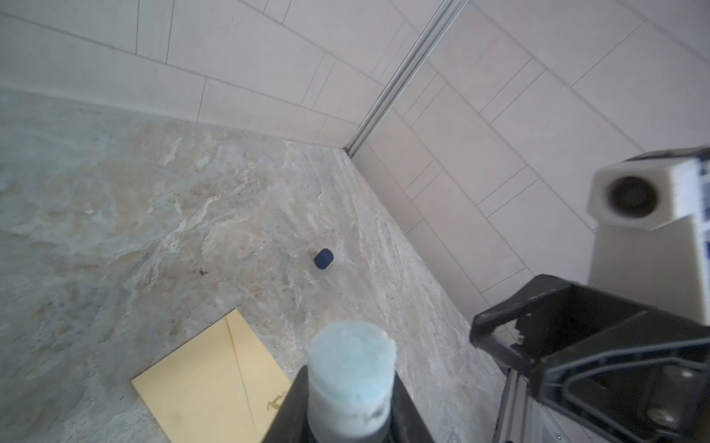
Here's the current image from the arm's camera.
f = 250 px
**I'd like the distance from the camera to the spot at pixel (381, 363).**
Maybe 6.6 cm.

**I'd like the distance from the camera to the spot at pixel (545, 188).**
Maybe 53.5 cm.

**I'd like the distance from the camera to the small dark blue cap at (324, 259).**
Maybe 41.6 cm.

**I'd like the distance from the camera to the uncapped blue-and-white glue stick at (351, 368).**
Maybe 6.4 cm.

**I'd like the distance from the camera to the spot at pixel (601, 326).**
Maybe 14.8 cm.

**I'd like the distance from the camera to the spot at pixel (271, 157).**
Maybe 52.9 cm.

